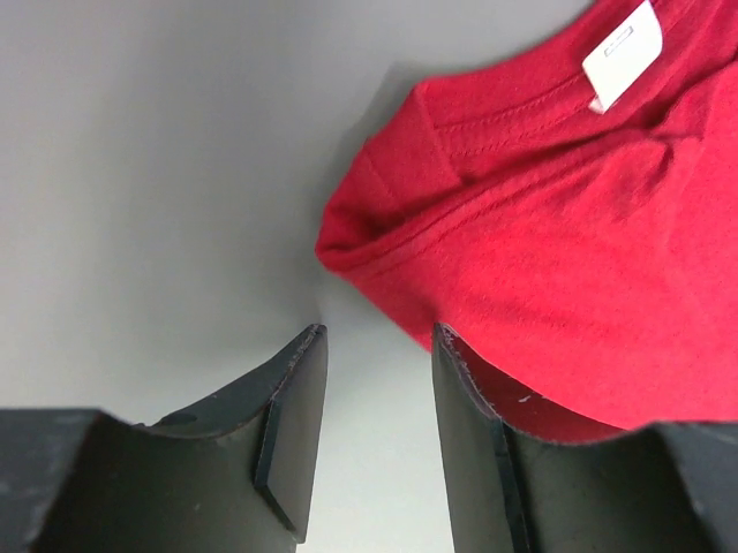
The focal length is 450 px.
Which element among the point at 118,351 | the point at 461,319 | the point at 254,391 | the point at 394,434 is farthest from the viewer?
the point at 394,434

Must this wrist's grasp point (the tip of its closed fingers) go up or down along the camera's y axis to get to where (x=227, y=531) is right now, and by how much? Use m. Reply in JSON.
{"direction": "down", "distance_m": 0.017}

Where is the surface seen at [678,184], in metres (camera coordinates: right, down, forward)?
(0.107, -0.033, 0.157)

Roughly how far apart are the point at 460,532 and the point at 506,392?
3.5 cm

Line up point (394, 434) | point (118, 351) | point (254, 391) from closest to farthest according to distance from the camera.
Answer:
point (254, 391) < point (118, 351) < point (394, 434)

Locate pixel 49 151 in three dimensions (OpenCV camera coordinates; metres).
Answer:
(-0.081, -0.031, 0.110)

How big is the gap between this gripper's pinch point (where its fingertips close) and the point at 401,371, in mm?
28

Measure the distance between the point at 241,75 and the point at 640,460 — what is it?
0.120 meters

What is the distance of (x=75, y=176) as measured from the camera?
0.114m

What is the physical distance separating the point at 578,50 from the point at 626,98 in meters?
0.025

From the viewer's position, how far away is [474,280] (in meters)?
0.152

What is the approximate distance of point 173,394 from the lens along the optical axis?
146 millimetres

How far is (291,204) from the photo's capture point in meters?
0.134

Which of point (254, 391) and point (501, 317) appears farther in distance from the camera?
point (501, 317)

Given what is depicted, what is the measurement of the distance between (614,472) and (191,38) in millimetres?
124

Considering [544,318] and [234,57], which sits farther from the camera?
[544,318]

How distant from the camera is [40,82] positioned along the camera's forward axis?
10.5cm

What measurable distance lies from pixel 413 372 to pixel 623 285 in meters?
0.092

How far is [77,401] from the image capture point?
13.7 cm

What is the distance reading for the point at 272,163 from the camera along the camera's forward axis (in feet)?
0.419

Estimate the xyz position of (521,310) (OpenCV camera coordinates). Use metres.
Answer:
(0.054, 0.012, 0.166)

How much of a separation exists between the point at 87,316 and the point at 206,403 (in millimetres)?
70

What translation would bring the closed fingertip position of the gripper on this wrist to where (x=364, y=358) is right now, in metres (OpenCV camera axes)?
(-0.005, 0.010, 0.014)

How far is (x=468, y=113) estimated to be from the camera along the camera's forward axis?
13.6cm

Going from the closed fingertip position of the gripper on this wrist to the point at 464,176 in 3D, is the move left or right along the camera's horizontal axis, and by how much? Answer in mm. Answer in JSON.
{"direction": "right", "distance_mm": 27}

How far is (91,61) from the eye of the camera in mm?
106

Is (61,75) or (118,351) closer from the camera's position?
(61,75)
